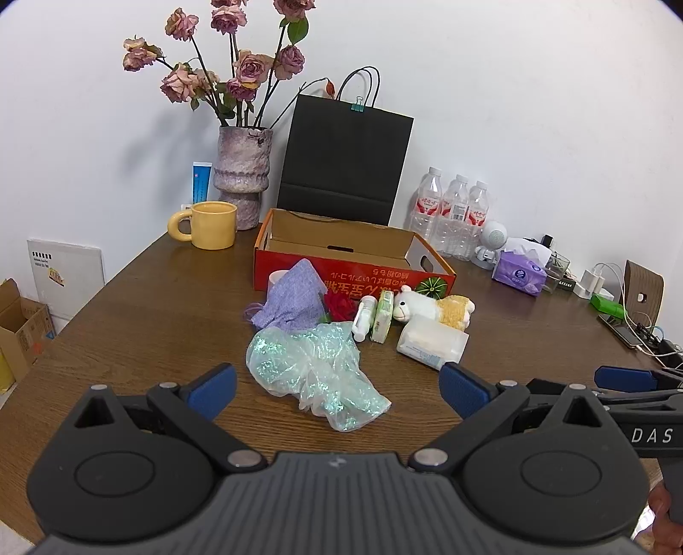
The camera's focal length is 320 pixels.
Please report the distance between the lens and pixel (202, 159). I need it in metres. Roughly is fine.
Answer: 0.73 m
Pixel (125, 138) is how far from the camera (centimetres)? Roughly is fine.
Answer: 68 cm
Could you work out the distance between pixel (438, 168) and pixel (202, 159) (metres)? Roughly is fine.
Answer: 0.61 m
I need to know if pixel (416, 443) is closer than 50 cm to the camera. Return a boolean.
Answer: true
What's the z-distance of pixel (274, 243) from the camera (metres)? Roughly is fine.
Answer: 0.67 m
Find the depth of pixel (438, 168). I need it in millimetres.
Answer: 740 mm
